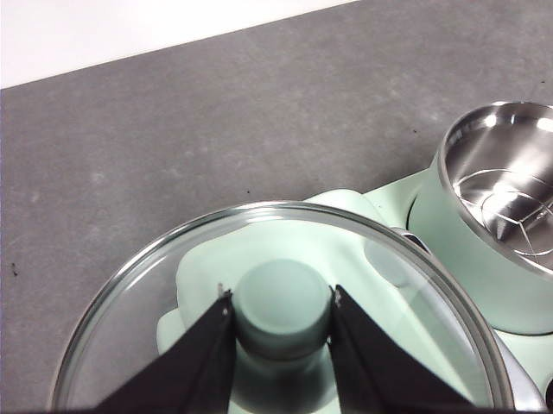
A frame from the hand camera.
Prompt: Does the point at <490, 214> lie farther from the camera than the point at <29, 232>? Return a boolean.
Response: False

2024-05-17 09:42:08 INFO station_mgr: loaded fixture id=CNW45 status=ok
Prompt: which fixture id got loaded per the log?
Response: CNW45

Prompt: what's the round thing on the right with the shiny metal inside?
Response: It's a pot with a wire rack inside it.

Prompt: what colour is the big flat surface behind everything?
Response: dark grey

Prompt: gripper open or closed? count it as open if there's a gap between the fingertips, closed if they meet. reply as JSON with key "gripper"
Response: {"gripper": "open"}

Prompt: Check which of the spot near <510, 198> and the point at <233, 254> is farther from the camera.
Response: spot near <510, 198>

